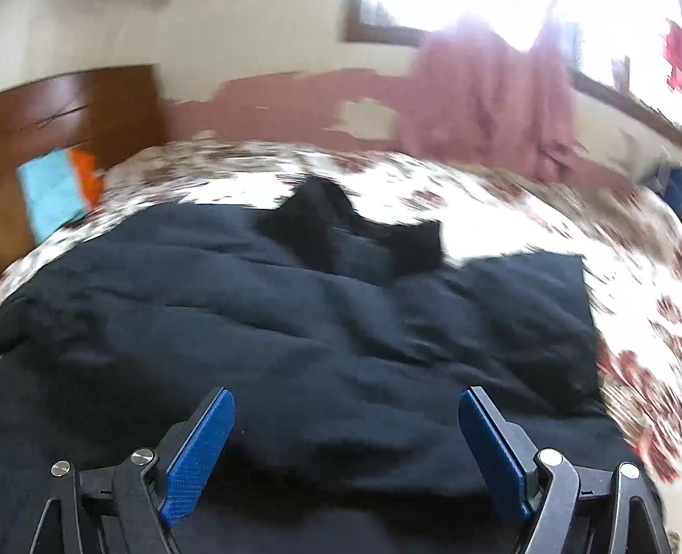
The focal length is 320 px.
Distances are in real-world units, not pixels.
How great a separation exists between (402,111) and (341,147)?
0.290 metres

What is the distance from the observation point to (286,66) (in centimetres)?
109.5

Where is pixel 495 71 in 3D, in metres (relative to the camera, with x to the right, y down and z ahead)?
(0.550, -0.765, 0.884)

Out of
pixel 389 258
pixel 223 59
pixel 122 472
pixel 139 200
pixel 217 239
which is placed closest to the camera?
pixel 122 472

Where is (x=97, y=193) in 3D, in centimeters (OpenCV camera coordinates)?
(-73.0, -27.4, 73.4)

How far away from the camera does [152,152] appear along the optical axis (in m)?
1.083

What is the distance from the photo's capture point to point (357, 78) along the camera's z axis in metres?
1.073

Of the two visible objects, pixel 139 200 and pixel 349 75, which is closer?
pixel 139 200

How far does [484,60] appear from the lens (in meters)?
0.869

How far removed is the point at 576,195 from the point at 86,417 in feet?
4.401

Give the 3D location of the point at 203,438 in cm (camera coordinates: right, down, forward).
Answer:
(-4.1, 4.6, 7.9)

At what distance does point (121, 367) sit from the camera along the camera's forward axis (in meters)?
0.174

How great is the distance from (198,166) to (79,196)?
0.442m

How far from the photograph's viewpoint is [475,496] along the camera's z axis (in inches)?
4.96

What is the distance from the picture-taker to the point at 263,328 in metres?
0.229

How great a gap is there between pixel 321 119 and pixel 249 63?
43.0 centimetres

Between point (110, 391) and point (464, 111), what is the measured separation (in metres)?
1.228

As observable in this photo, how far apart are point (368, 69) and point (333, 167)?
52.7cm

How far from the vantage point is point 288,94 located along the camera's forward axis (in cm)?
115.7

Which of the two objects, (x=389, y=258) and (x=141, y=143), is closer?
(x=389, y=258)

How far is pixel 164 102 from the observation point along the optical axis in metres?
1.178

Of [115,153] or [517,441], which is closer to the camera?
[517,441]

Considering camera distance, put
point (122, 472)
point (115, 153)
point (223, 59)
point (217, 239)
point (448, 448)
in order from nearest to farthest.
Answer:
point (122, 472)
point (448, 448)
point (217, 239)
point (115, 153)
point (223, 59)
